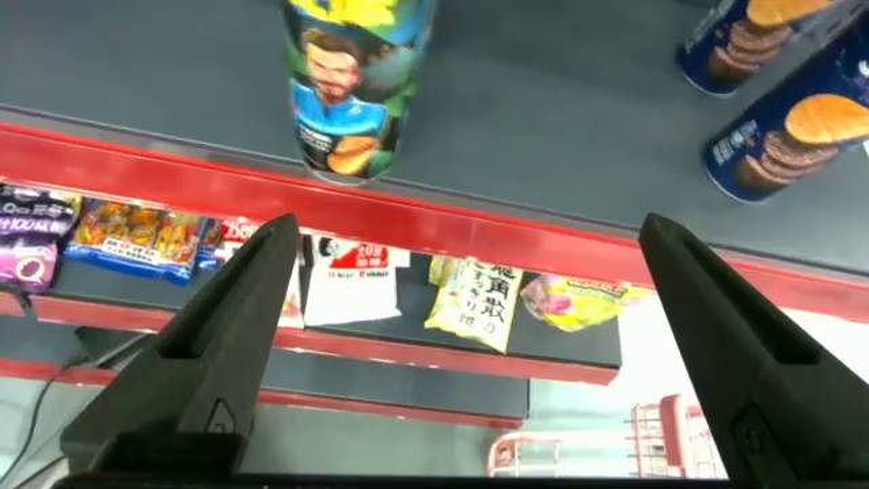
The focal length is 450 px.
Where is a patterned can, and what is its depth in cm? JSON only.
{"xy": [357, 40], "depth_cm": 18.0}
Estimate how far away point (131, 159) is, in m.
0.264
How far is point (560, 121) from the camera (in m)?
0.350
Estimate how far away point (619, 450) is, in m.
1.106
